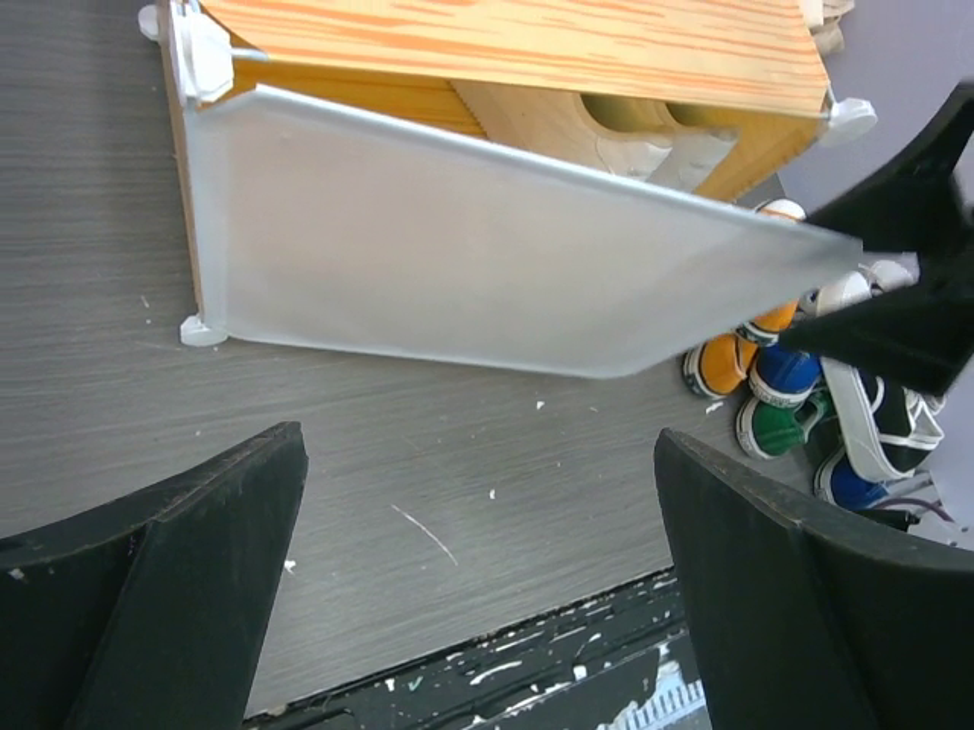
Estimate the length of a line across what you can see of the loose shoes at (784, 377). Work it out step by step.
True size ≈ 6.8 cm
Endpoints: (752, 368), (813, 386)
Size in the image = sqrt((813 - 752)^2 + (386 - 368)^2) = 64 px
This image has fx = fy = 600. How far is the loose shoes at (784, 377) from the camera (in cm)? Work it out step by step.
Depth = focal length * true size / size in the image = 600 * 6.8 / 64 = 63.8 cm
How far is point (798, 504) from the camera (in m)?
0.095
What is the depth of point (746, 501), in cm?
9.9
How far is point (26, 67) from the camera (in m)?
0.504
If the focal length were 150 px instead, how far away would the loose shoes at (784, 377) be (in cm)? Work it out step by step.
Depth = focal length * true size / size in the image = 150 * 6.8 / 64 = 15.9 cm
